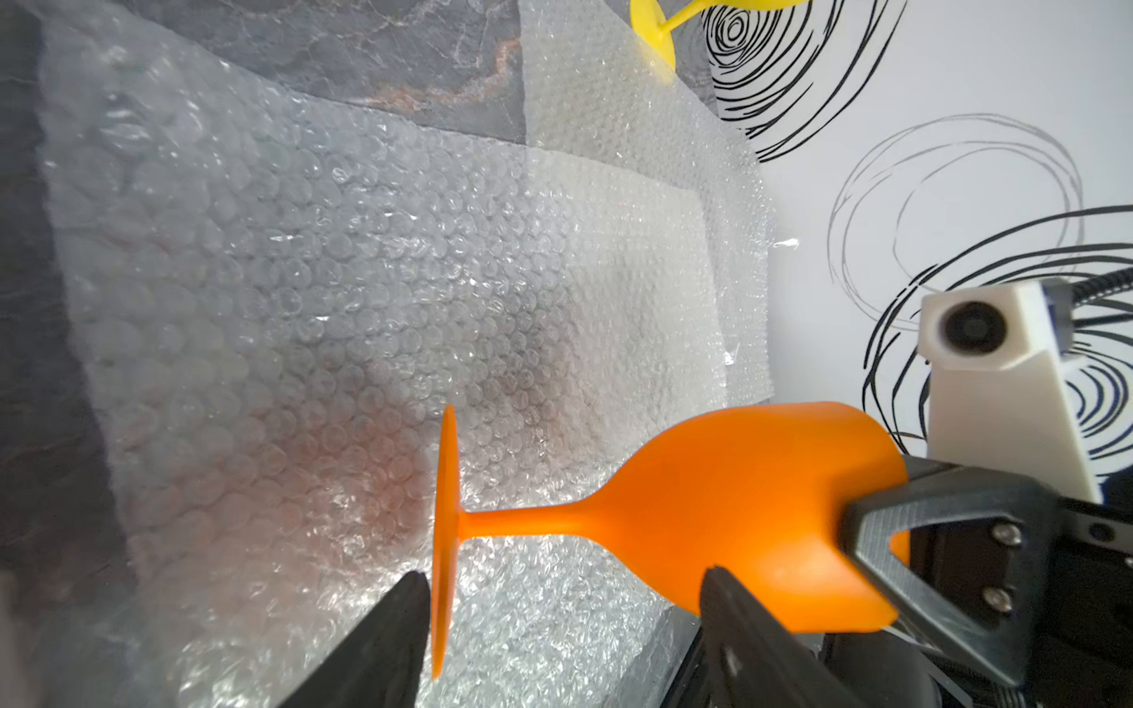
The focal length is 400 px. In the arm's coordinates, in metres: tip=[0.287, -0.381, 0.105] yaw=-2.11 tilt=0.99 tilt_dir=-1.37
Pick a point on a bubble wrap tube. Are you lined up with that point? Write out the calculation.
Bubble wrap tube: at (328, 269)
Going straight down, the gripper lands at: (396, 516)
Error right in the image ≈ -0.031 m
Error up in the image ≈ 0.084 m
Image right, in the arm's axes = (cos(yaw), sin(yaw)) = (cos(-2.11), sin(-2.11)) = (-0.513, -0.858)
Image up, in the arm's axes = (-sin(yaw), cos(yaw)) = (0.858, -0.513)
Move = error right × image right + error up × image up = -0.031 × (-0.513, -0.858) + 0.084 × (0.858, -0.513) = (0.088, -0.016) m
Goal = tip + move = (0.287, -0.381) + (0.088, -0.016) = (0.375, -0.397) m
Distance to move = √(0.088² + (-0.016)²) = 0.089 m
Lined up (within 0.02 m)? 0.089 ≥ 0.02, so no
